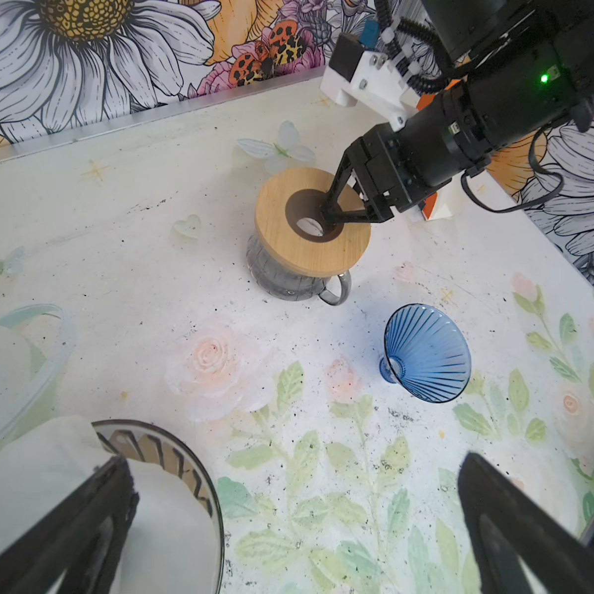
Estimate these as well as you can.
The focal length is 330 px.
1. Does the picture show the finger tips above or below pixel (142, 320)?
below
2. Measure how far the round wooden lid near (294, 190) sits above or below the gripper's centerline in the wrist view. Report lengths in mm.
16 millimetres up
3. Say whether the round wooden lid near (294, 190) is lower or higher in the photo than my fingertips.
higher
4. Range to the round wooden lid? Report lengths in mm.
roughly 342 millimetres
